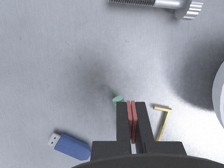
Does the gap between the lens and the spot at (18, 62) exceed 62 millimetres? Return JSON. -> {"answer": true}
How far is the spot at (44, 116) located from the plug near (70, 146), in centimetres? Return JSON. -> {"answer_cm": 4.3}
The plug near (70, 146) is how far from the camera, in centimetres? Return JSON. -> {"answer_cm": 17.0}
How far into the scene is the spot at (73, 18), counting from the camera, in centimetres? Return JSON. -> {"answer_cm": 15.1}
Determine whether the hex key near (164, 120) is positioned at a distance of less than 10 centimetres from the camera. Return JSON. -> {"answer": false}
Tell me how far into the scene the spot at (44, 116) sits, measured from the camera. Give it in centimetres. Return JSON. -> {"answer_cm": 16.9}
